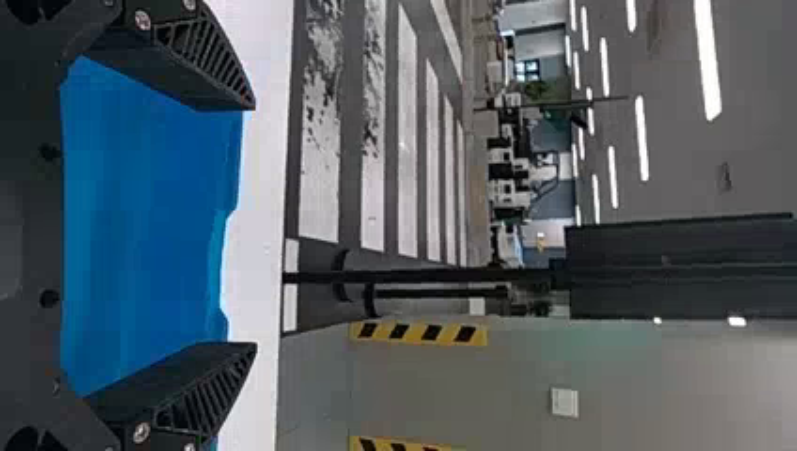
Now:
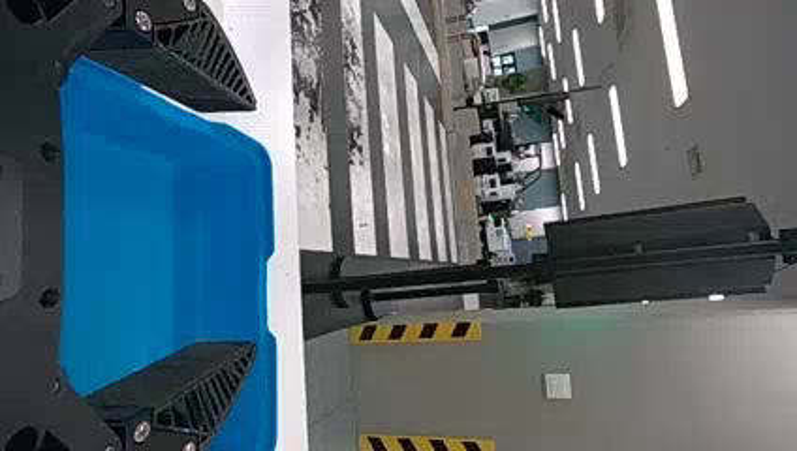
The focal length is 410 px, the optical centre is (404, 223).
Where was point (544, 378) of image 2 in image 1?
[550, 392]
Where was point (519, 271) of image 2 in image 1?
[534, 276]
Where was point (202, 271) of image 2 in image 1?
[141, 225]
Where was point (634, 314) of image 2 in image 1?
[652, 333]
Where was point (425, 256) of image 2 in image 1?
[434, 256]
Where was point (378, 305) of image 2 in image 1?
[381, 302]
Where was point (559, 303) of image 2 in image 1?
[573, 313]
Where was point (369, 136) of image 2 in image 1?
[385, 128]
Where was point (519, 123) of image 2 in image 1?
[539, 129]
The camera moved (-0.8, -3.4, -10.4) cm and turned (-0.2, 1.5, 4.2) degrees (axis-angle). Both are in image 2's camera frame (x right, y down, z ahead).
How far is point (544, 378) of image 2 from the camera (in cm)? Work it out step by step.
In image 1: (550, 392)
Lens distortion: small
Corrected for the turn = (550, 392) rotated by (0.2, -1.5, -4.2) degrees = (550, 378)
Shift in x = 550 - 544 = 6 px, too small to triangulate
Depth ≈ 215.2 cm
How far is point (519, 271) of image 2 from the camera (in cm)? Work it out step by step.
In image 1: (534, 276)
Lens distortion: small
Corrected for the turn = (534, 276) rotated by (0.2, -1.5, -4.2) degrees = (526, 265)
Shift in x = 526 - 519 = 7 px, too small to triangulate
Depth ≈ 152.3 cm
